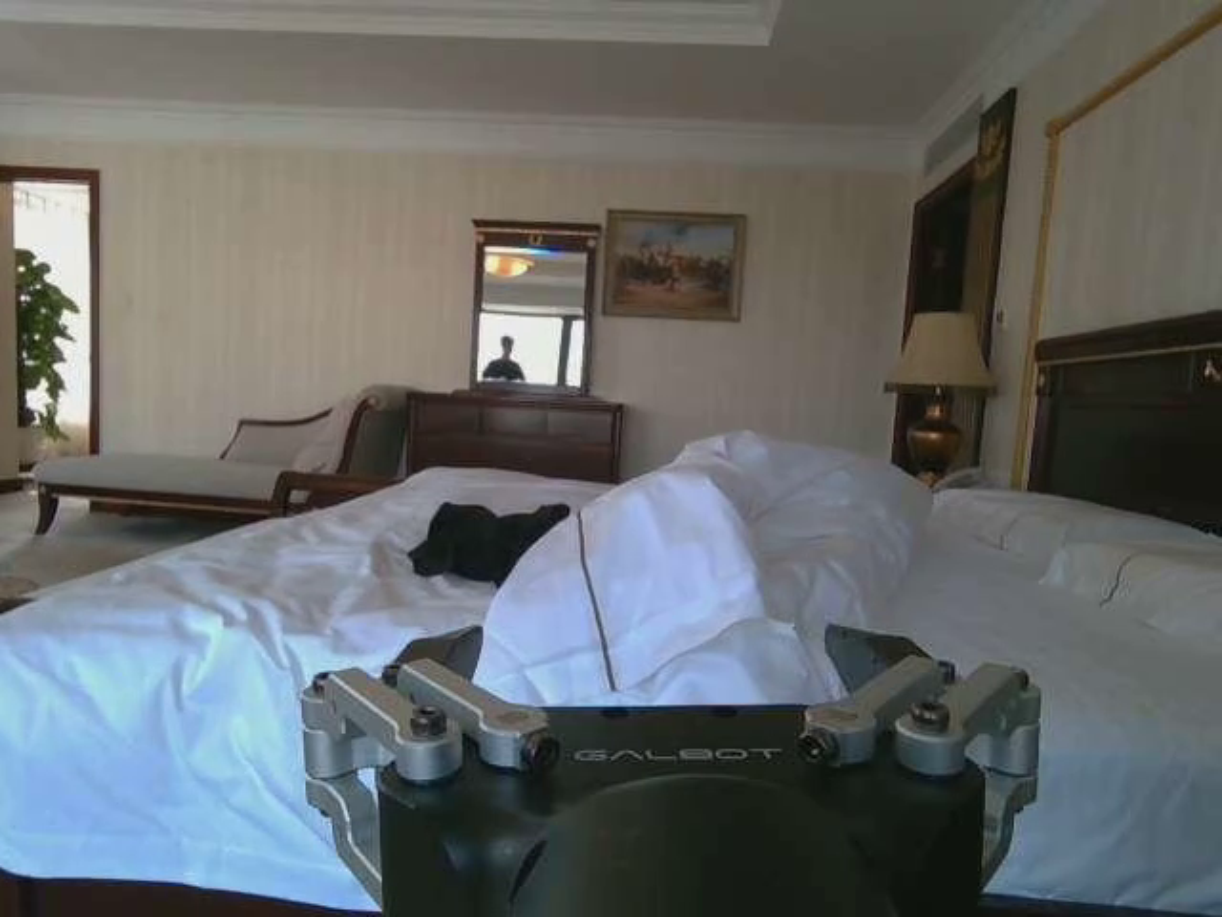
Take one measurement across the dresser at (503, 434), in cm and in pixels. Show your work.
Actual span ≈ 111.6 cm
Edge pixels: (408, 430), (620, 440)
Apparent span = √((620 − 408)² + (440 − 430)²) = 212 px
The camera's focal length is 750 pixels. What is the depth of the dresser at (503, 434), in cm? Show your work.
Depth = focal length × actual span / apparent span = 750 × 111.6 / 212 = 394.8 cm
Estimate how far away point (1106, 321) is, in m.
2.27
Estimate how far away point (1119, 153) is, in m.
2.26
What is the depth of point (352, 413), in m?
3.71
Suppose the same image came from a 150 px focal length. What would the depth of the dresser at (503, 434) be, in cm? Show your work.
Depth = focal length × actual span / apparent span = 150 × 111.6 / 212 = 79.0 cm
